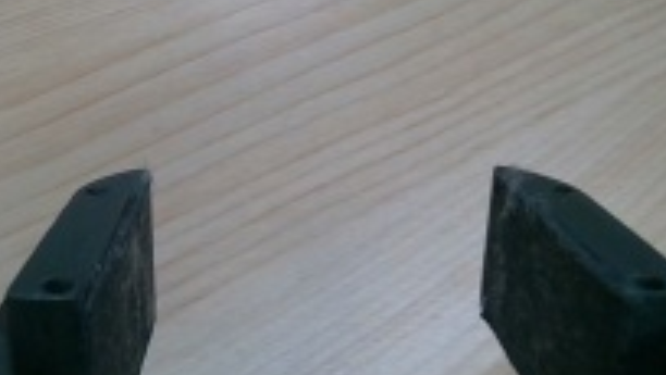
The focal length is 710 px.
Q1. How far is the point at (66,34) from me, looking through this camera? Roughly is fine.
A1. 197 millimeters

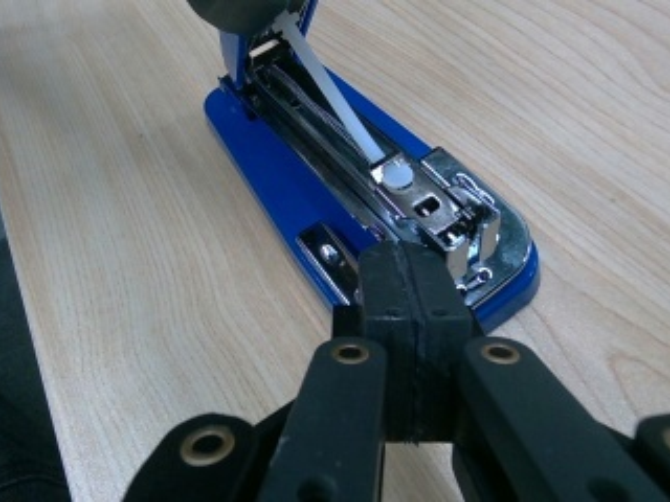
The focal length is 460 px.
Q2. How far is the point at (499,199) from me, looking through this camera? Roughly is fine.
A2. 123 millimeters

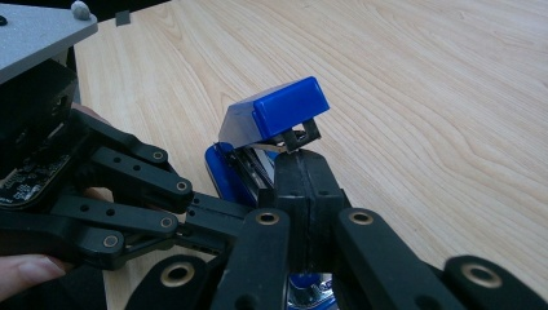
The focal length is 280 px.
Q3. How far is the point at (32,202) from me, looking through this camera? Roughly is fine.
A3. 108 millimeters

